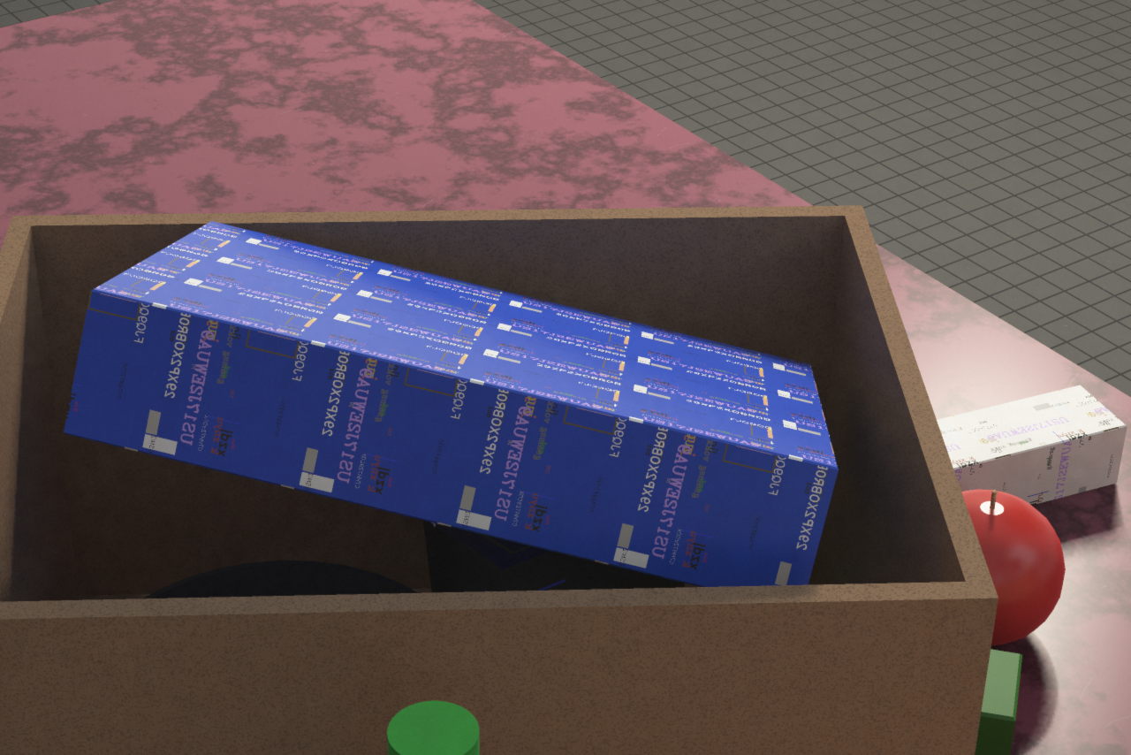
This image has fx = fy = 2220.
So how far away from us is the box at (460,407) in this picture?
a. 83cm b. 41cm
a.
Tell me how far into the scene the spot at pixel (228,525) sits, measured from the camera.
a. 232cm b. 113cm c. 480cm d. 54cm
b.
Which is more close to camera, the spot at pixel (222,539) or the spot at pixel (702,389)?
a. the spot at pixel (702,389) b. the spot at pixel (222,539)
a.
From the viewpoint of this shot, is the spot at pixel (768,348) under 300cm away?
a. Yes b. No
a.
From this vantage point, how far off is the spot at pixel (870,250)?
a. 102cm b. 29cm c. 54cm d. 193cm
a.
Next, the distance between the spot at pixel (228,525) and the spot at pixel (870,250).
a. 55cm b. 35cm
b.
